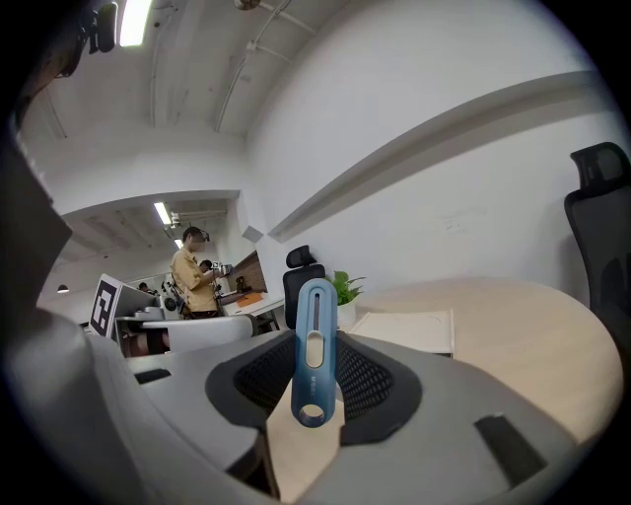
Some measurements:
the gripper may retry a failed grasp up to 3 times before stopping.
Query: Give the depth of pixel (x=435, y=248) relative to the camera. Use a full sentence.
Result: The estimated depth of pixel (x=435, y=248) from the camera is 64.5 centimeters.
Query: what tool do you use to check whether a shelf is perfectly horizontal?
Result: a spirit level
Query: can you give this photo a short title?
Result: gripper at work in a white-walled office
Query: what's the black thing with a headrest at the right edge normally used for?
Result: sitting on at a desk
Query: In this picture, how far from the camera is the person at (x=190, y=277)? Use a full sentence.
Result: From the lens, the person at (x=190, y=277) is about 104.8 centimeters away.
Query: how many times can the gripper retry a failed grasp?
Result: it can retry up to 3 times.
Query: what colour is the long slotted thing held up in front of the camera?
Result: it's blue.
